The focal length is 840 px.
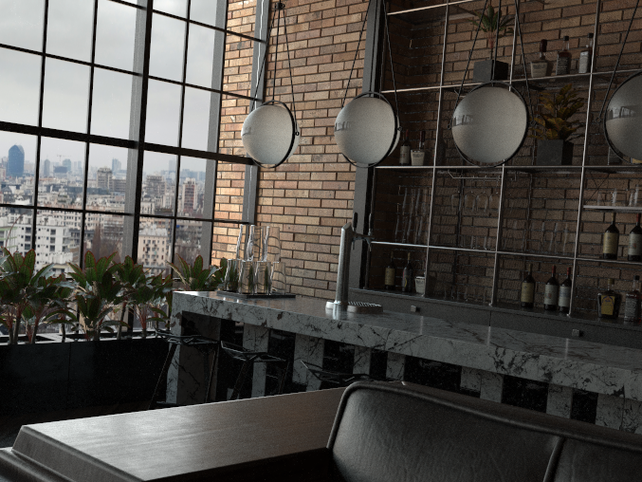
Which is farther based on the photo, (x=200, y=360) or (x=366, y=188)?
(x=366, y=188)

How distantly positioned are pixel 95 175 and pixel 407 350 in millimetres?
3419

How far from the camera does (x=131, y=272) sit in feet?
19.5

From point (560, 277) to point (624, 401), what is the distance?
2.59m

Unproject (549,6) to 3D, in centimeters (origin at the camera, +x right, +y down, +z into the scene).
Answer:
(157, -161, 592)

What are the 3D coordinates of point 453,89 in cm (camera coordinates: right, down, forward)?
(95, -109, 615)

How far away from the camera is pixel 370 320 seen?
161 inches

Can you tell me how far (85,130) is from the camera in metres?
6.16

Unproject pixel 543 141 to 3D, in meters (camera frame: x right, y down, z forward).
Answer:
(1.44, -0.64, 5.53)

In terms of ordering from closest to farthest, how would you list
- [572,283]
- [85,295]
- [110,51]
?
1. [572,283]
2. [85,295]
3. [110,51]

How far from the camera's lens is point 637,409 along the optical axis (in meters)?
3.19

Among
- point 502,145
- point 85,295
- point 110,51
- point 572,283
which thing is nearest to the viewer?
point 502,145

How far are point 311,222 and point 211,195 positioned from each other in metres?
0.89

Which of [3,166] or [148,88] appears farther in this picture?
[148,88]

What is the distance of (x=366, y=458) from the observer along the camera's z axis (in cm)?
58

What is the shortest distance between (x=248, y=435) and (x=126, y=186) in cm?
600

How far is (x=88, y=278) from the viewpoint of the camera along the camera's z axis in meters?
5.74

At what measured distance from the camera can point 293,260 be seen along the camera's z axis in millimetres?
6978

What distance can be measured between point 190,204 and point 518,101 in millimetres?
3694

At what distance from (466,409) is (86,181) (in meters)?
5.94

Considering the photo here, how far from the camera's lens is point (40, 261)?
5952mm

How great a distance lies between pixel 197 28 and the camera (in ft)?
22.5

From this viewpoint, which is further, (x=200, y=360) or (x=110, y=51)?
(x=110, y=51)
